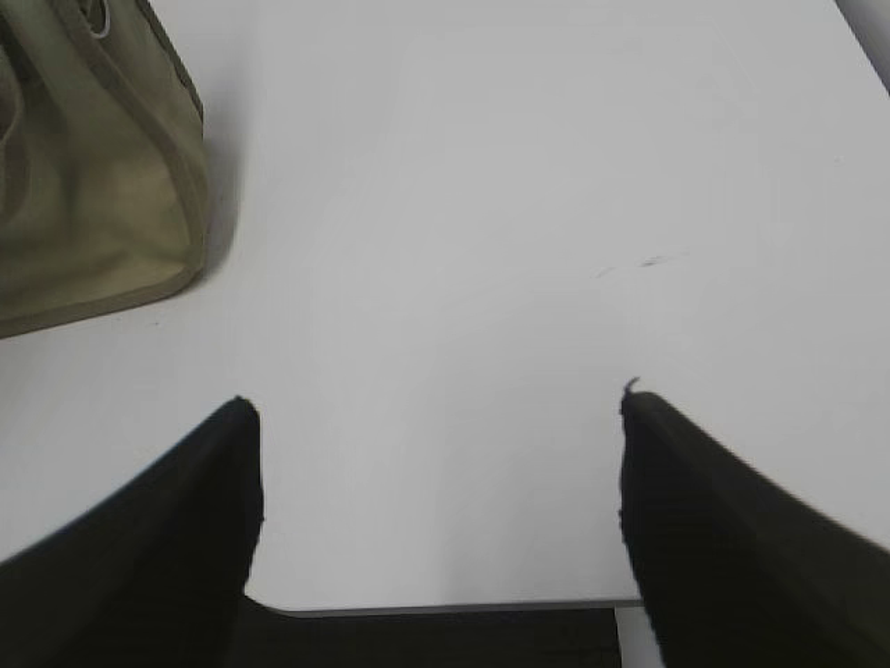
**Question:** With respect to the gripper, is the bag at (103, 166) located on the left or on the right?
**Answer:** Left.

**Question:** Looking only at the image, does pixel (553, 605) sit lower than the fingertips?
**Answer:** Yes.

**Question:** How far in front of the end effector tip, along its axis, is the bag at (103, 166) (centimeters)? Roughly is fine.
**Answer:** About 28 cm.

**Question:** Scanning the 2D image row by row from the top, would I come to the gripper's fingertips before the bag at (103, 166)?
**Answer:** No.

